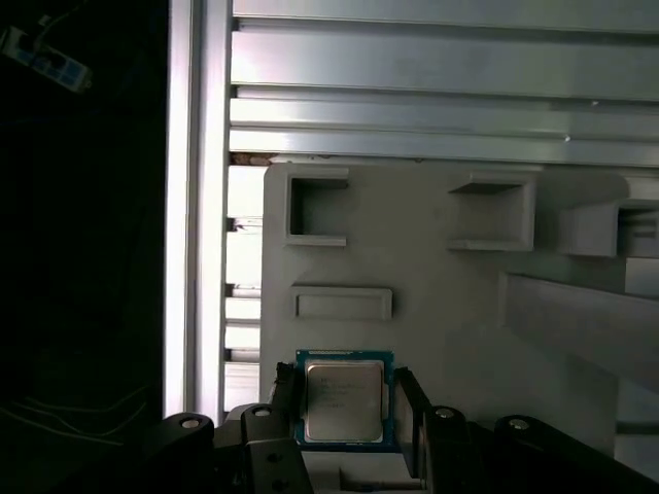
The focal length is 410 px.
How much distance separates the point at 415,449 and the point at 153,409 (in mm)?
1159

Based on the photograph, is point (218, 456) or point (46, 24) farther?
point (46, 24)

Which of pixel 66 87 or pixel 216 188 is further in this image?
pixel 66 87

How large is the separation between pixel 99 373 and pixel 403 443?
3.879 ft

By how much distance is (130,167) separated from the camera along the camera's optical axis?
105.8 cm

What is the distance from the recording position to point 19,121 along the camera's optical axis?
1.042 m

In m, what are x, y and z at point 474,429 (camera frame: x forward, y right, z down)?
(0.115, 0.042, 0.050)

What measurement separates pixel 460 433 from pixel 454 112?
0.198 m

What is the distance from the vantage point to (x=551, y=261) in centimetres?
24.2

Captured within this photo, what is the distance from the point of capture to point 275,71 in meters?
0.243

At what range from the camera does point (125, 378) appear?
1.093 m

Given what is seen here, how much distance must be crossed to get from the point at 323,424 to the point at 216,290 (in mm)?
123

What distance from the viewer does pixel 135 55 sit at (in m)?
1.046

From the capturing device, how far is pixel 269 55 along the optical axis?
0.242 meters

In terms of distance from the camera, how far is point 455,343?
0.243 metres

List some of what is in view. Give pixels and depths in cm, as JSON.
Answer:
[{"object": "cpu", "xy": [343, 398], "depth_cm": 15.4}, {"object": "grey tray", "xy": [432, 287], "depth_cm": 24.1}]

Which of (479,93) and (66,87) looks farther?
(66,87)

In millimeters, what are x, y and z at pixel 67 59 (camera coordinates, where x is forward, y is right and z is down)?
(1040, -670, -505)
